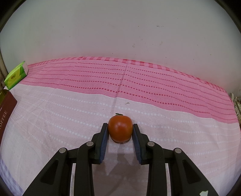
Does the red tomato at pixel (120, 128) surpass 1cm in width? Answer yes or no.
Yes
